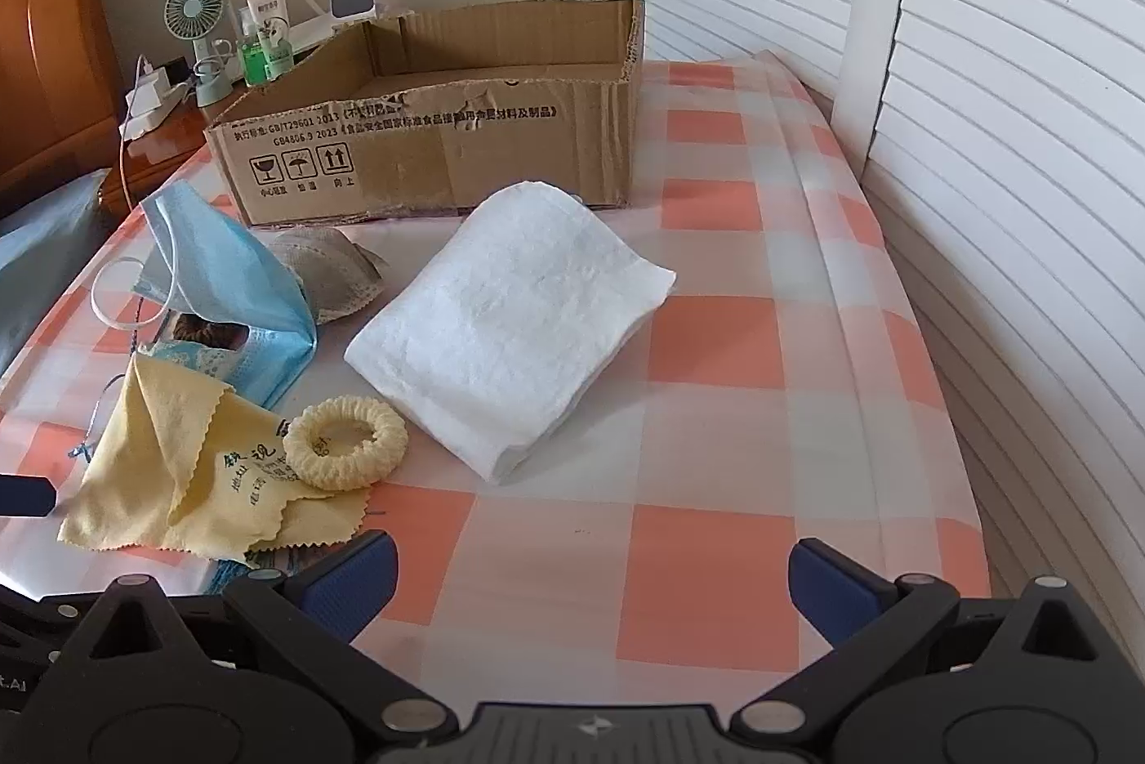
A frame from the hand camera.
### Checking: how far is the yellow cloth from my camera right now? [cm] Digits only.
20.0

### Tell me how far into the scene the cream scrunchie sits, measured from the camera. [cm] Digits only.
22.1

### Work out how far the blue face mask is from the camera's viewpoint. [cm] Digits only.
21.5

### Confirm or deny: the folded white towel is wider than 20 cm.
nope

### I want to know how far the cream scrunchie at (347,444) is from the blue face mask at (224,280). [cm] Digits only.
8.8

